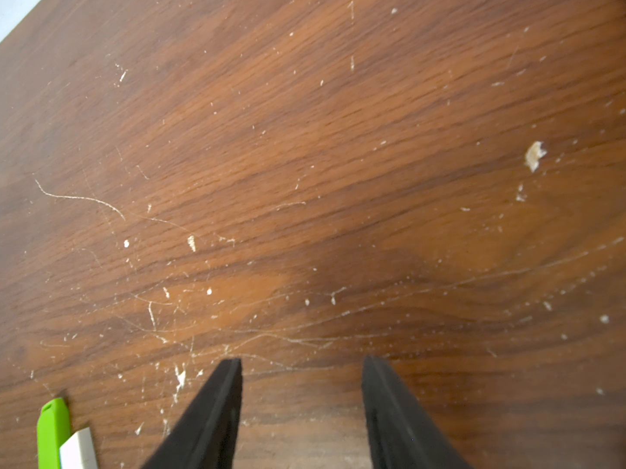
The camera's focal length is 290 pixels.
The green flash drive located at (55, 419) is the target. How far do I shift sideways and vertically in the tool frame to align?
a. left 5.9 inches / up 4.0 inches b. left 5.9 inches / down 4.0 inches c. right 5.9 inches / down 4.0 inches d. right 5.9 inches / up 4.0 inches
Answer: b
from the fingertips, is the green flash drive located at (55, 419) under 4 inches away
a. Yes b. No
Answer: b
